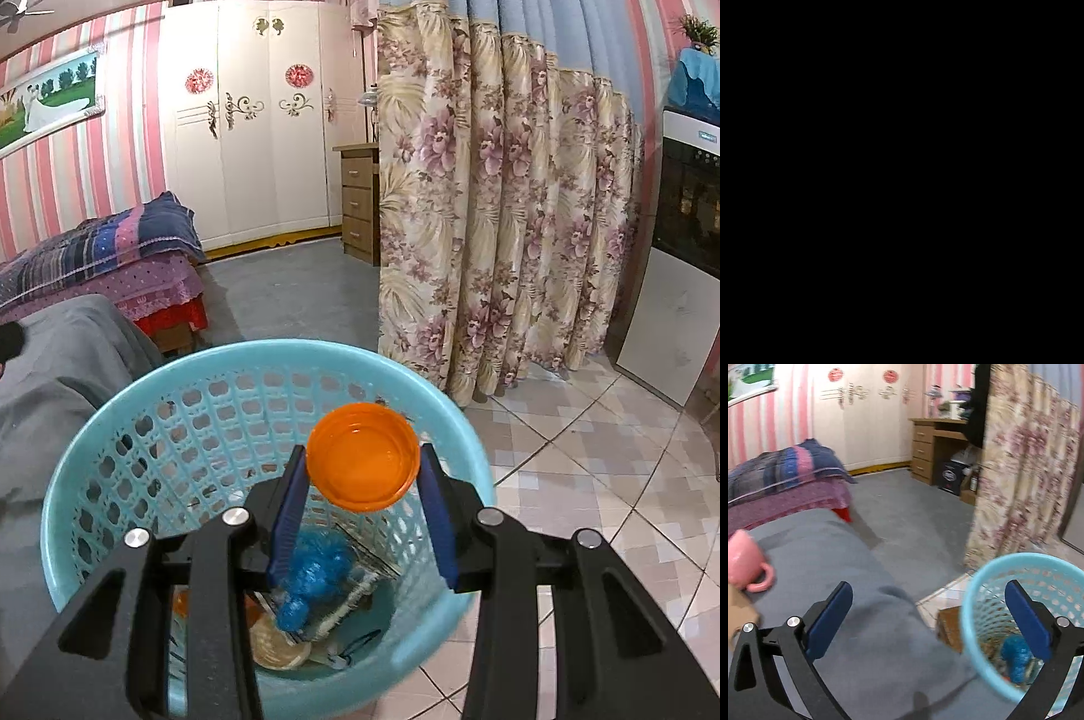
Please determine how far apart the point at <1019, 557> and the grey couch at <813, 580> are. Answer in centimetres. Around 31.0 centimeters.
So how far away from us is the grey couch at <813, 580> in this picture (centimetres)? Around 23.2 centimeters.
What depth does the camera see the point at <909, 438> at (centimetres)? Around 244.7 centimeters.
From the camera, how far is the point at <1026, 659> (centimetres)? Around 25.3 centimeters.
Can you measure the point at <1005, 432> to the point at <823, 557> (centimetres)? Around 63.3 centimeters.
Please give distance of the point at <909, 438> from the point at <812, 437>. Answer in centimetres. Around 150.6 centimeters.
Guess how far the point at <1019, 557> is from the lens. Answer in centimetres. Around 25.7 centimeters.
